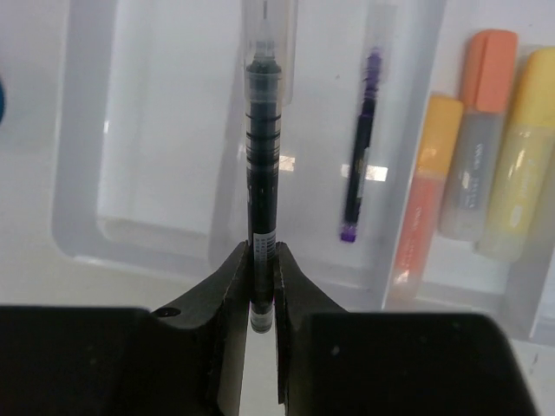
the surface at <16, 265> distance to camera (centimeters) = 25
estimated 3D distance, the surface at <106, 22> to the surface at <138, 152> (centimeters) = 8
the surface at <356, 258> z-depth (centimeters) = 22
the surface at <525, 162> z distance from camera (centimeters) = 19
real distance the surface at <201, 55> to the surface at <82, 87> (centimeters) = 7
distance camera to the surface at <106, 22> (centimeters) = 21
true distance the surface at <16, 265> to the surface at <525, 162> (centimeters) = 34
